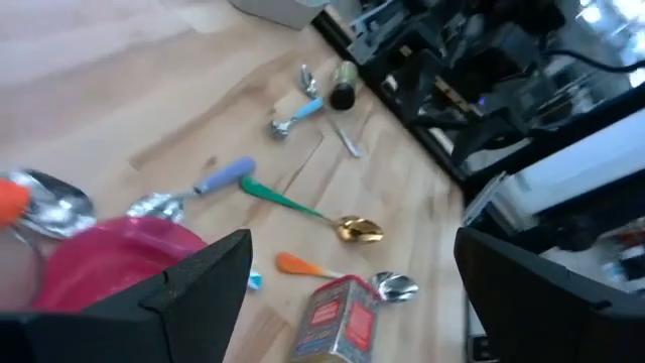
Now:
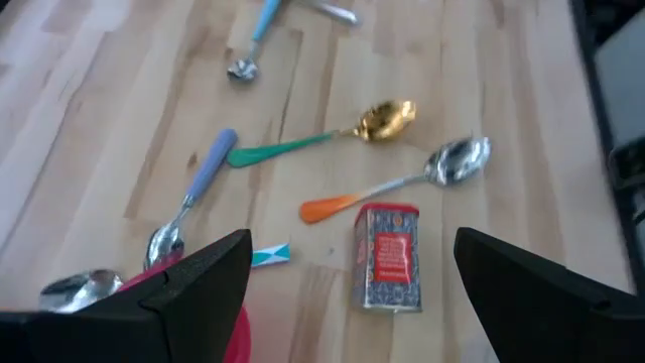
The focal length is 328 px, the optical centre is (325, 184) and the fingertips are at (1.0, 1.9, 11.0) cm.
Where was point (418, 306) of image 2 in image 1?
out of view
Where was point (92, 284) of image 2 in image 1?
[73, 198]
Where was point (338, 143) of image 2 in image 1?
[319, 224]
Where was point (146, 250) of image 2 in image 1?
[135, 201]
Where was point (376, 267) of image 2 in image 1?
[348, 325]
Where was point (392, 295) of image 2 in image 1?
[353, 354]
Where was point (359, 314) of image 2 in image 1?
out of view
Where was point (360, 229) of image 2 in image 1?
[325, 295]
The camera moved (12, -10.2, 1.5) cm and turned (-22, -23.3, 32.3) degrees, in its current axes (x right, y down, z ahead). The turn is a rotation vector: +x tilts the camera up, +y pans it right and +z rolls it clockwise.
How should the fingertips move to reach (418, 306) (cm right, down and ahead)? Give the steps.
Same point in image 1: out of view, so can't triangulate
Estimated depth ≈ 23.2 cm
Right of the camera = (x - centre x) * depth / focal length = (418 - 325) * 23.2 / 328 = 6.6 cm
Down from the camera = (y - centre y) * depth / focal length = (306 - 184) * 23.2 / 328 = 8.6 cm
From the fingertips = (right, down, depth) - fingertips = (6.6, 8.6, 23.2) - (1.0, 1.9, 11.0) = (5.6, 6.7, 12.2) cm
Would the fingertips close on that exact spot? no
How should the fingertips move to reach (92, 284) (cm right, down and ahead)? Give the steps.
Same point in image 1: (73, 198)
Lens distortion: small
Corrected for the turn = (73, 198) rotated by (22, 23.3, -32.3) degrees = (243, 160)
Shift in x = 243 - 92 = 151 px
Pixels from centre = 243 - 325 = -82 px
Depth = (focal length * move right - pixels from centre * move ahead) / shift = (328 * 12 - (-82) * 1.5) / 151 = (3936 - (-123)) / 151 = 4059 / 151 = 26.9 cm
Right of the camera ≈ -19.4 cm
Down from the camera ≈ 8.3 cm
From the fingertips = (right, down, depth) - fingertips = (-19.4, 8.3, 26.9) - (1.0, 1.9, 11.0) = (-20.4, 6.4, 15.9) cm
Would the fingertips close on that exact spot? no
